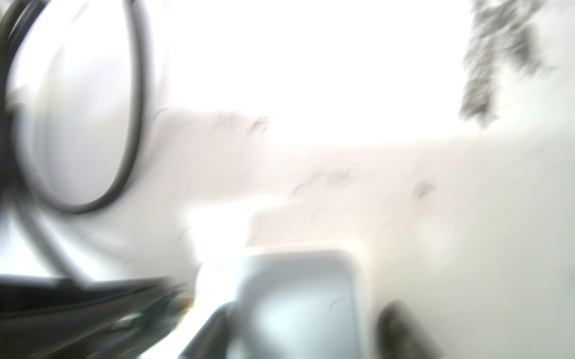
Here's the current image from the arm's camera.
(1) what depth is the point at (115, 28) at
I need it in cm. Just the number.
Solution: 21.1
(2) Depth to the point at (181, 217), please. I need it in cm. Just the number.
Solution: 15.2
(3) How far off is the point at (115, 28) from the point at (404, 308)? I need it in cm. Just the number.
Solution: 26.7
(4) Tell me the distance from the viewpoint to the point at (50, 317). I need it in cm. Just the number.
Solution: 10.0
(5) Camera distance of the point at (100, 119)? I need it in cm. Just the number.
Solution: 20.2
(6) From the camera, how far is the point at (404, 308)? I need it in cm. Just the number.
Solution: 9.3
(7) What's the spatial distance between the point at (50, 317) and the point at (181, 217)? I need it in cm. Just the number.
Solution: 6.3
